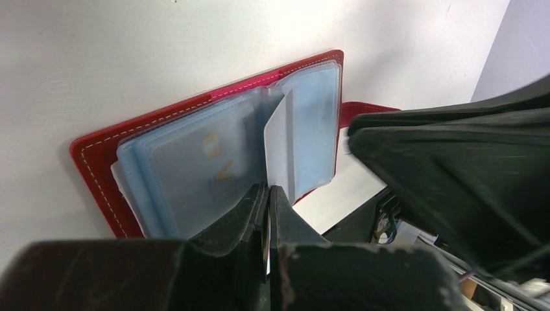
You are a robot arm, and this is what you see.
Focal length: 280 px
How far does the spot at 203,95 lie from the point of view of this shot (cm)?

12.4 cm

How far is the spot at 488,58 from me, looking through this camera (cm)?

55.1 cm

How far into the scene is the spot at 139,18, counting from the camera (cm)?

9.6 cm

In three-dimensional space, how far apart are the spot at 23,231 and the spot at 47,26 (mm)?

68 mm

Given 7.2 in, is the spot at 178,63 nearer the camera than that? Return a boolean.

True

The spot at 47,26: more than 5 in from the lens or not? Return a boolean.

False

